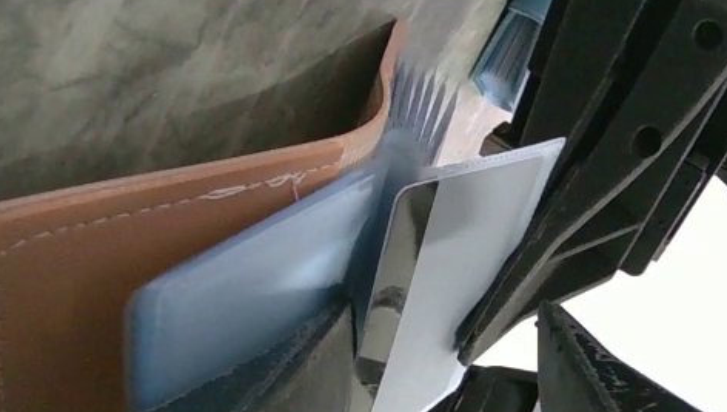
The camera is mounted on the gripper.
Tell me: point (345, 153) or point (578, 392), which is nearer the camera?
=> That's point (578, 392).
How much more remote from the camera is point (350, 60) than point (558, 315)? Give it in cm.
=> It's 6.6 cm deeper.
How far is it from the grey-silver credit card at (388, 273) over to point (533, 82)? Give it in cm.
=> Just about 11.8 cm.
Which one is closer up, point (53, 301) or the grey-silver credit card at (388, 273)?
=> Point (53, 301) is closer.
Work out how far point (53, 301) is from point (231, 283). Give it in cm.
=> ~2.4 cm
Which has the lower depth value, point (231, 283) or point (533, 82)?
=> Point (231, 283) is nearer.
